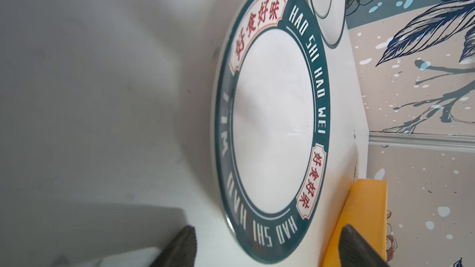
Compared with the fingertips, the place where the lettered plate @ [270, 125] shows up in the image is higher.
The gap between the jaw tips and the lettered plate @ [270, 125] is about 70 millimeters.
